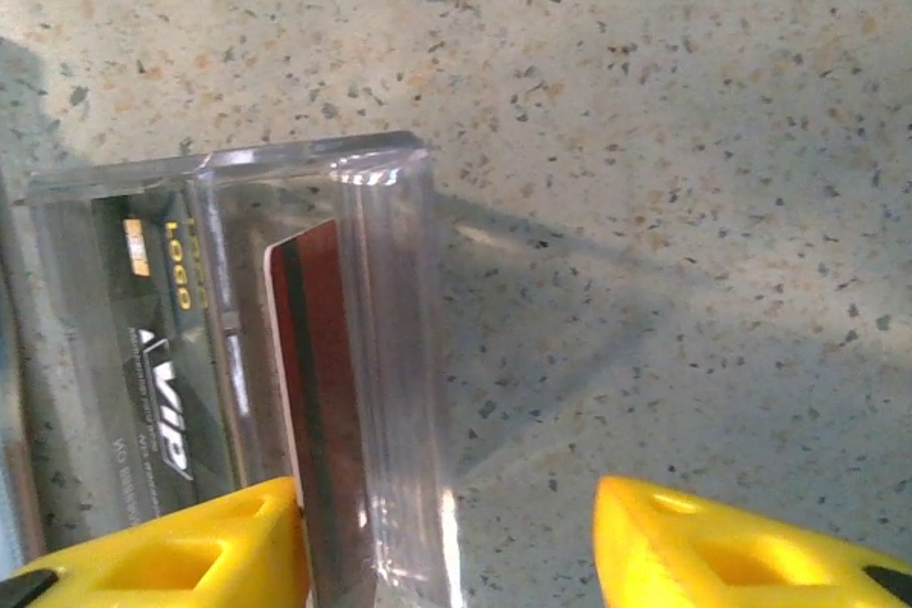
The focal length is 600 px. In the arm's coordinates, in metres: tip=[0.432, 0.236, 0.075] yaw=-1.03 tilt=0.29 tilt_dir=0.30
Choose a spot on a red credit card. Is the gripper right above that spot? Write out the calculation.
Red credit card: at (332, 553)
Spot straight below the gripper: (436, 382)
Error right in the image ~ -0.019 m
Error up in the image ~ -0.008 m
Image right, in the arm's axes = (cos(yaw), sin(yaw)) = (cos(-1.03), sin(-1.03)) = (0.515, -0.857)
Image up, in the arm's axes = (-sin(yaw), cos(yaw)) = (0.857, 0.515)
Move = error right * image right + error up * image up = -0.019 * (0.515, -0.857) + (-0.008) * (0.857, 0.515) = (-0.017, 0.012) m
Goal = tip + move = (0.432, 0.236) + (-0.017, 0.012) = (0.415, 0.248) m
Distance to move = sqrt((-0.017)**2 + 0.012**2) = 0.021 m
Lined up (within 0.02 m)? 0.021 >= 0.02, so no
